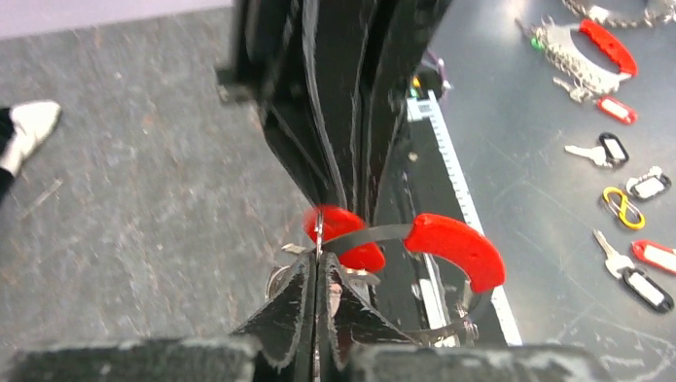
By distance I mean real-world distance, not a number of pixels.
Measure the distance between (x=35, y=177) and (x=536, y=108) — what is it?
25.89 inches

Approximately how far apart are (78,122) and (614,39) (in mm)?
764

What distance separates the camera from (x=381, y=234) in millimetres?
162

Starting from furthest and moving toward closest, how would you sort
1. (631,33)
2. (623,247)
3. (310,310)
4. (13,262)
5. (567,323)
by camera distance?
(631,33), (13,262), (623,247), (567,323), (310,310)

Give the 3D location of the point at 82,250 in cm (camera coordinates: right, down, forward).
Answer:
(-29.5, 6.8, 46.9)

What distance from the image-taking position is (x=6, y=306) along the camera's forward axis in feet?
1.420

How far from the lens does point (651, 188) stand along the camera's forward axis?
1.536 feet

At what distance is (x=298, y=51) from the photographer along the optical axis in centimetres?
15.7

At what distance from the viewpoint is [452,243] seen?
163 mm

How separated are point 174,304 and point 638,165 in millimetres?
538

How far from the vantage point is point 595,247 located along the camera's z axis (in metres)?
0.437

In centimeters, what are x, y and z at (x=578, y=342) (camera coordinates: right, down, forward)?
(21.9, 13.9, 38.4)

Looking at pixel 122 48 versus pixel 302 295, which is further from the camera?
pixel 122 48

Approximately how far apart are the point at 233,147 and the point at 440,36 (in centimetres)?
35.3

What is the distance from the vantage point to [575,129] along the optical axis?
52.8cm

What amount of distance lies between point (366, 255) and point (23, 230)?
0.502 meters

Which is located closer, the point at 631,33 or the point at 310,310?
the point at 310,310

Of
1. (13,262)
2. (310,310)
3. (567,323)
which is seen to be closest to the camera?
(310,310)

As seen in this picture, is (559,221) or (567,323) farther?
(559,221)

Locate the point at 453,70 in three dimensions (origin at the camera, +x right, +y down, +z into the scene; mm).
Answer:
(162, -169, 602)

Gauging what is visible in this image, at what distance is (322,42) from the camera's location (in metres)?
0.131

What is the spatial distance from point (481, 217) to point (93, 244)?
1.447 feet

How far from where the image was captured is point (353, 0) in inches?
4.84
